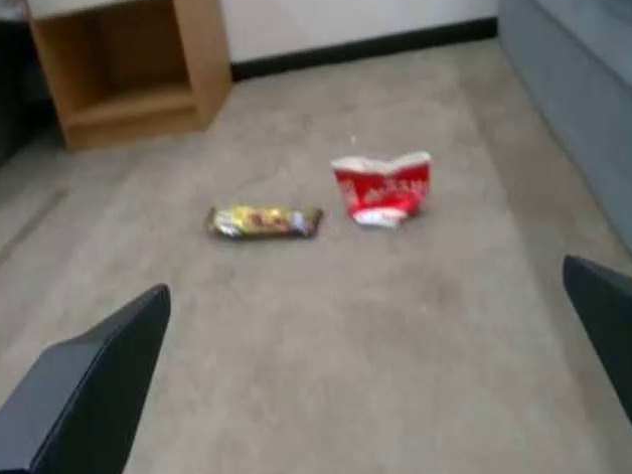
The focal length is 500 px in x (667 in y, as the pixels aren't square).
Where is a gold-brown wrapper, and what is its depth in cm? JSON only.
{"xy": [265, 222], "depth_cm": 85.8}
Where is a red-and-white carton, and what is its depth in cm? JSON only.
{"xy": [383, 187], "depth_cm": 80.9}
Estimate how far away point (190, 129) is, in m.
1.320
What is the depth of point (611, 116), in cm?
65.5
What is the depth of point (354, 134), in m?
1.116
